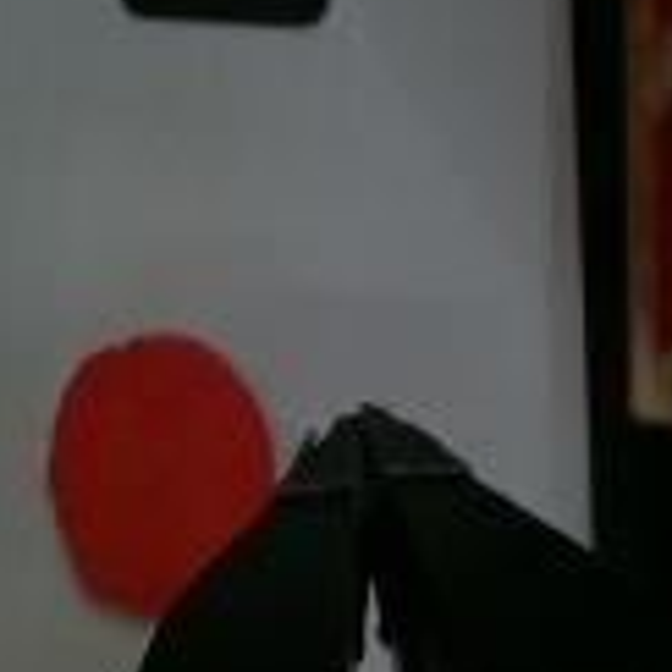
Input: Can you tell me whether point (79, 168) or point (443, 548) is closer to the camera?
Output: That's point (443, 548).
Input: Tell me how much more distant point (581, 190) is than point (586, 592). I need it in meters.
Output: I'd say 0.22 meters.
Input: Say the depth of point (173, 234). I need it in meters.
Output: Roughly 0.30 meters.
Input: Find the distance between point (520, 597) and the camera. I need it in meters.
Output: 0.09 meters.
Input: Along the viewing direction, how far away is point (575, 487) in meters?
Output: I'd say 0.29 meters.
